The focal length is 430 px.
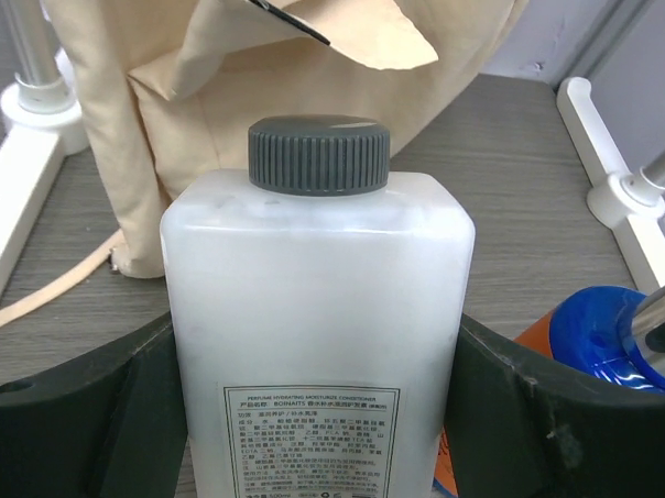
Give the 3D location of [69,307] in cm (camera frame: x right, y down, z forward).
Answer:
(-15.1, 3.4, 24.3)

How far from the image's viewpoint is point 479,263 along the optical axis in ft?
1.090

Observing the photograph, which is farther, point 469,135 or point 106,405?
point 469,135

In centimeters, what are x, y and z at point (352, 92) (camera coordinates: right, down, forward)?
(1.0, -8.0, 22.4)

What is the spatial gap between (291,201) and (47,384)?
57mm

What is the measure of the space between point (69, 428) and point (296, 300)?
0.047m

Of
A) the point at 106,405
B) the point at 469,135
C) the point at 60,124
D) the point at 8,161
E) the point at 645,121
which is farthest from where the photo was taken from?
the point at 645,121

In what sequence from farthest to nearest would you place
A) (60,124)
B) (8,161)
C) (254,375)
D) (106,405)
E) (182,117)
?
(60,124) > (8,161) > (182,117) > (254,375) > (106,405)

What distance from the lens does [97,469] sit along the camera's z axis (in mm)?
76

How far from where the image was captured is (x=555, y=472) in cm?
6.6

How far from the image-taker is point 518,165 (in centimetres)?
41.9

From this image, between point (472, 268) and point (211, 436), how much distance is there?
0.260 m

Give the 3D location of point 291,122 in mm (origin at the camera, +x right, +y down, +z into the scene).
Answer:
(-10, -30, 103)

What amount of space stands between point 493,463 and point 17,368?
23.6cm

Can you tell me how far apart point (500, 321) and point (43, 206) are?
31.9 cm

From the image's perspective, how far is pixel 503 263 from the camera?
1.108 feet

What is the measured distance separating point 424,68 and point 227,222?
16.7 centimetres

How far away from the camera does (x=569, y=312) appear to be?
0.479 ft

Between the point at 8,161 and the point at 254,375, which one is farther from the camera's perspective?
the point at 8,161

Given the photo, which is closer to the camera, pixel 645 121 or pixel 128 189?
pixel 128 189

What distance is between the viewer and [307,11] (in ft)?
0.539

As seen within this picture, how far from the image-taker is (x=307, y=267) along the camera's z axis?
9.1cm

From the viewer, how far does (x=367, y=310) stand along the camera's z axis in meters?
0.095
